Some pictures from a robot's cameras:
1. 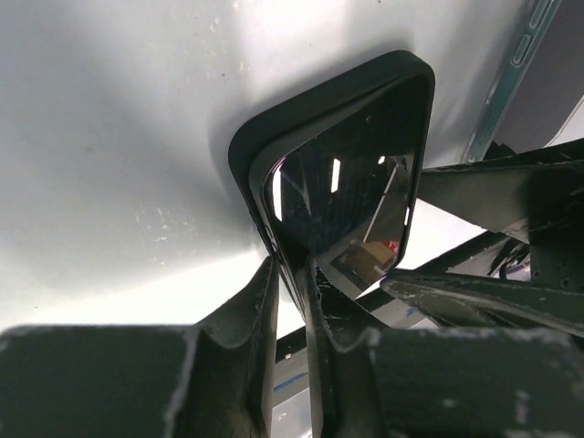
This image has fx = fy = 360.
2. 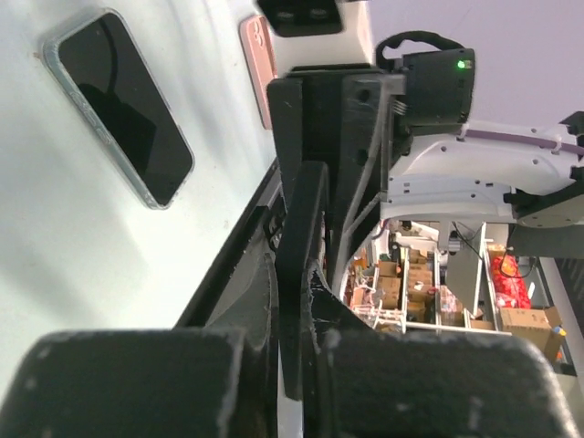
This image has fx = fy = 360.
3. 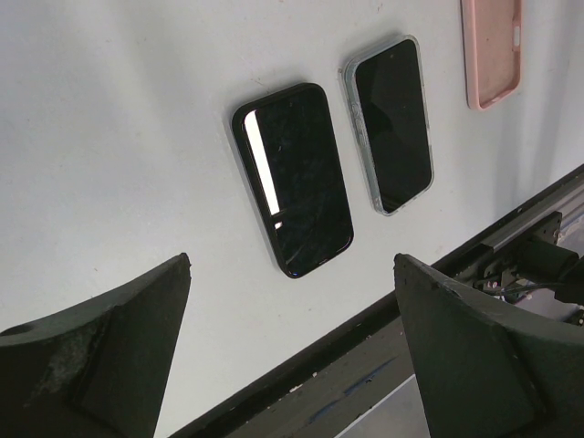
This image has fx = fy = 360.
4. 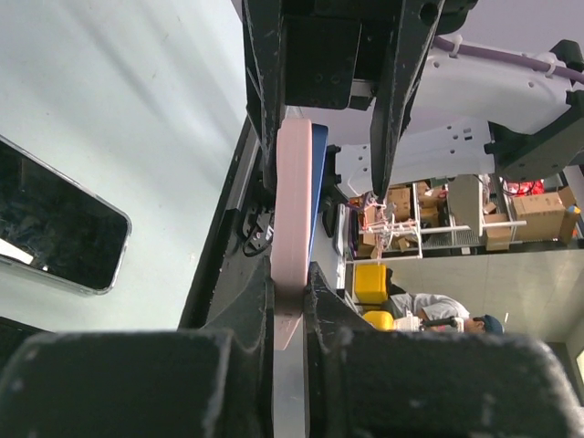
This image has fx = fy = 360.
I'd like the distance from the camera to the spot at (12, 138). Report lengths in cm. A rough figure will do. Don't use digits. Twenty-five centimetres.
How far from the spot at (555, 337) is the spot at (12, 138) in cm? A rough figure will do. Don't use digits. Five hundred eighty-six centimetres.
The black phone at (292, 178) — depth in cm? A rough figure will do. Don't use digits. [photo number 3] Twenty-eight centimetres.
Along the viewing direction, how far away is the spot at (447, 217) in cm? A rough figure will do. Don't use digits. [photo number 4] Four hundred thirty-four centimetres.
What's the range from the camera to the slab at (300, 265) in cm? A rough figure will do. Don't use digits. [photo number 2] Thirteen centimetres.
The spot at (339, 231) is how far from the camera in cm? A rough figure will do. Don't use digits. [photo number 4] One hundred one centimetres.
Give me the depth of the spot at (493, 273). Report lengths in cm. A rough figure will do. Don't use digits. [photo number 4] Four hundred forty-two centimetres.
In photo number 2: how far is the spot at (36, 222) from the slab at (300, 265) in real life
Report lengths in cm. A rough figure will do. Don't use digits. Nineteen centimetres.
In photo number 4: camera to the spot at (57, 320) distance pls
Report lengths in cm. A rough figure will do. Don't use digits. Twenty-six centimetres.
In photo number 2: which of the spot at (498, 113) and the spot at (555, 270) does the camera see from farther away The spot at (555, 270).
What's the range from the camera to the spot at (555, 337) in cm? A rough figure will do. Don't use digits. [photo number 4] Four hundred sixty centimetres.
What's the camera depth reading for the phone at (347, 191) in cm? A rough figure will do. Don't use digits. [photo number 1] Fourteen centimetres.
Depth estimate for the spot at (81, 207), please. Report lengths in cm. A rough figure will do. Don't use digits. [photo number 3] Twenty-two centimetres.
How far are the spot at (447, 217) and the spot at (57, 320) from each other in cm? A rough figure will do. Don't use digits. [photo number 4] Four hundred fifty-six centimetres.
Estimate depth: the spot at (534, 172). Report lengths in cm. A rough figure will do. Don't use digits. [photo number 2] Thirty-five centimetres.
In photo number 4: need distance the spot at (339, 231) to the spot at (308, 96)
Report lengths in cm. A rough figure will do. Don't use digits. Eighty-two centimetres.
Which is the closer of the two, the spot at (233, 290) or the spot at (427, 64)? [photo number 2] The spot at (427, 64).
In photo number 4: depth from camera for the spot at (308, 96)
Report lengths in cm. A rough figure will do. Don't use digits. Twenty-one centimetres.
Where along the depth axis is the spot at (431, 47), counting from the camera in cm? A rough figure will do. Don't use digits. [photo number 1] Twelve centimetres.
